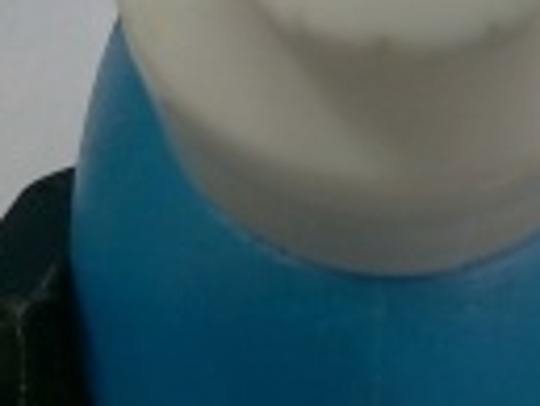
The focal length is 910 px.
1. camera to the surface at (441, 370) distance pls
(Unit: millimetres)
69 millimetres.
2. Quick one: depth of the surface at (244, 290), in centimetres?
7.0 centimetres.
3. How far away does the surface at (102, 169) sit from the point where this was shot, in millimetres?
79 millimetres.
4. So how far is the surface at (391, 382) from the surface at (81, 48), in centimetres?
27.5 centimetres.
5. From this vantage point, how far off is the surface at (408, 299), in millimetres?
67 millimetres.
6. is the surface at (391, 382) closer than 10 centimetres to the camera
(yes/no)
Yes.
